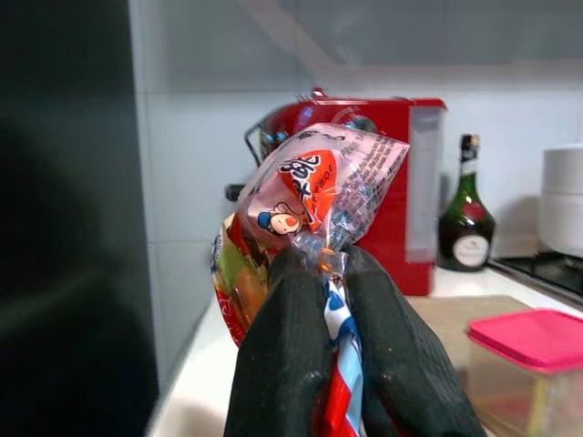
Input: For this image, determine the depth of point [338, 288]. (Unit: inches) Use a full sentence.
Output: The camera sees point [338, 288] at a depth of 3.0 inches.
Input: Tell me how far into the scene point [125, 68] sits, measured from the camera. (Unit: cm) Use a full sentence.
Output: From the lens, point [125, 68] is about 58.0 centimeters away.
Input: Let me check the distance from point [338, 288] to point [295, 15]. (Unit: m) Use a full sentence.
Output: Between point [338, 288] and point [295, 15], the distance is 0.677 meters.
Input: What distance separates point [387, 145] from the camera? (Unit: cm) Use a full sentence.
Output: The camera is separated from point [387, 145] by 10.8 centimeters.
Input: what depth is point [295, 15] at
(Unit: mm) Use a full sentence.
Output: From where the picture was taken, point [295, 15] is about 641 millimeters away.
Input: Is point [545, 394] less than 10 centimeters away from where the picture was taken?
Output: No
